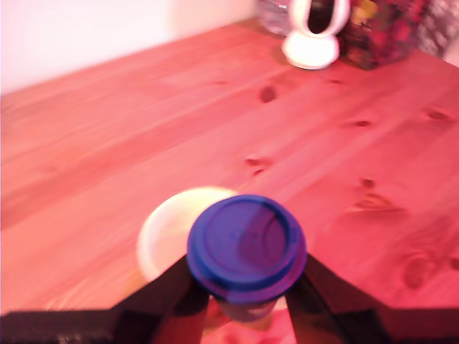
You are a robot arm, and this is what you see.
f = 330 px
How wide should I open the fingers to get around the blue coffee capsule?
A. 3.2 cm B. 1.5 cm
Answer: A. 3.2 cm
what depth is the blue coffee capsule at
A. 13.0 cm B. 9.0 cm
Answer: B. 9.0 cm
